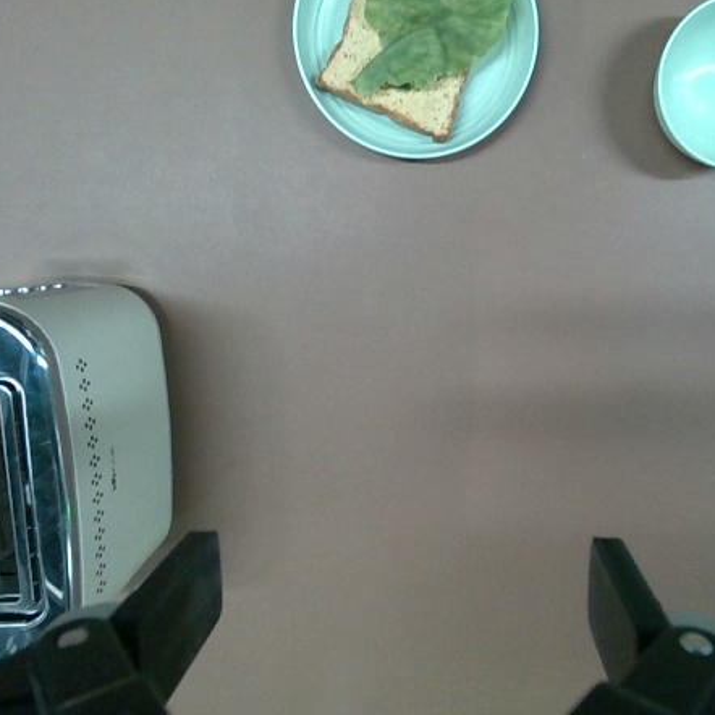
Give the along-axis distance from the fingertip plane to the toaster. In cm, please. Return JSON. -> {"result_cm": 21.7}
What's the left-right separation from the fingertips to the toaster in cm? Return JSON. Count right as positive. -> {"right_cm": -23.5}
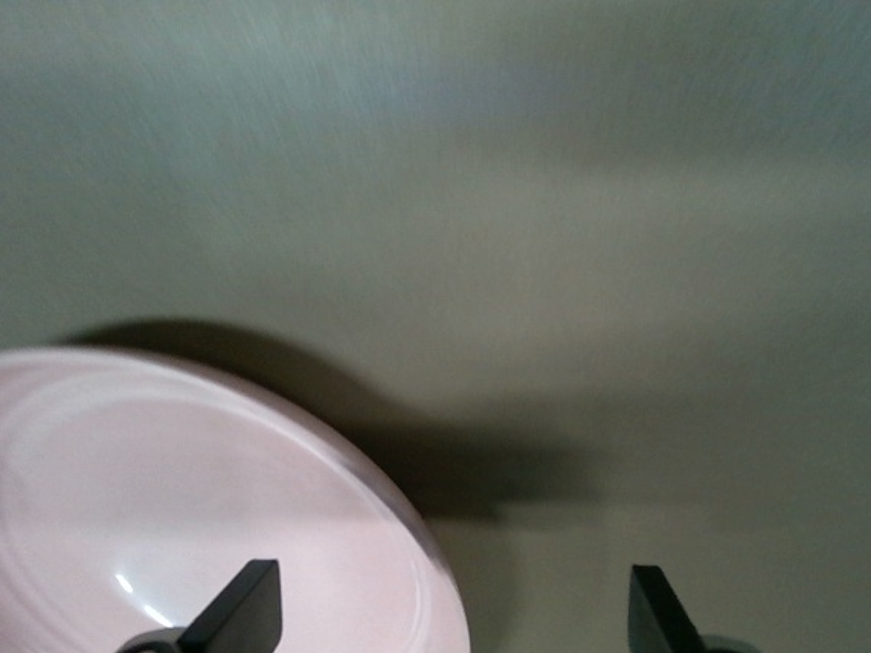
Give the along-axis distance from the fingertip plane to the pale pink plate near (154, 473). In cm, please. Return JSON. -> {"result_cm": 3.2}
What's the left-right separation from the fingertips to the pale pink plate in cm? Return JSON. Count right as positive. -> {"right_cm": -10.2}
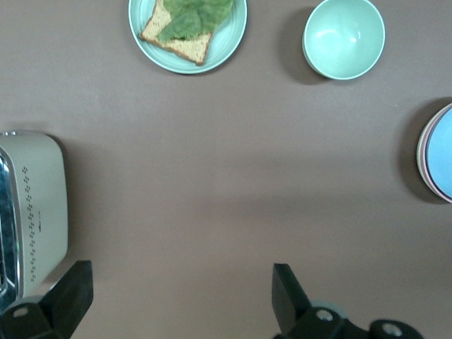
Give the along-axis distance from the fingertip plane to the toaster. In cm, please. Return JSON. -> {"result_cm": 22.2}
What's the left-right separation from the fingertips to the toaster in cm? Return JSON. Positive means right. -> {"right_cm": -23.9}
